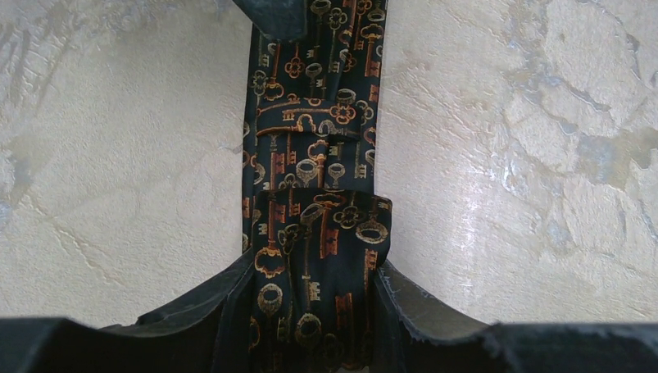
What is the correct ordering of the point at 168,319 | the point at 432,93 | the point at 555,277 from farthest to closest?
the point at 432,93 → the point at 555,277 → the point at 168,319

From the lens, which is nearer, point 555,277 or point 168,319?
point 168,319

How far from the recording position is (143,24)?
7.28 inches

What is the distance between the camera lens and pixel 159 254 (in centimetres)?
15.7

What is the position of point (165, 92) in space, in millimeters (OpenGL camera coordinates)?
(-80, 46, -176)

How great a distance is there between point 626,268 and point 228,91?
0.202m

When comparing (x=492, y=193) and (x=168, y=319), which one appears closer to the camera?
(x=168, y=319)

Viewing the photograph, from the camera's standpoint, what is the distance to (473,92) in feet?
0.573

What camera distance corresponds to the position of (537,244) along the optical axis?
15.7 centimetres

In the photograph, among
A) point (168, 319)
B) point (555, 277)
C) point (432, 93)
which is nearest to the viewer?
point (168, 319)

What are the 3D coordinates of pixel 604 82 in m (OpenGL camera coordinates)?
(0.140, 0.053, -0.175)

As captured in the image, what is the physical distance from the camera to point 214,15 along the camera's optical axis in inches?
7.31

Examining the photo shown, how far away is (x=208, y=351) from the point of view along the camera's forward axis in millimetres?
66

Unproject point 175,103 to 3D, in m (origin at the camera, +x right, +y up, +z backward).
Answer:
(-0.075, 0.040, -0.174)

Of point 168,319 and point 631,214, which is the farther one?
point 631,214

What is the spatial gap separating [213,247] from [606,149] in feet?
0.627

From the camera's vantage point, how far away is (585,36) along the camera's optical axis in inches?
7.15

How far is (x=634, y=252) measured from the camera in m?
0.155

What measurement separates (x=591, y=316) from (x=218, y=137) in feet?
0.610

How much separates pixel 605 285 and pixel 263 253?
149 mm

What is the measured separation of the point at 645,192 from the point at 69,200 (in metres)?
0.268

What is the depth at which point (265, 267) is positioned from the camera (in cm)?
11.5

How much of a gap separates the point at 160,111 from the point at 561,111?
197 millimetres
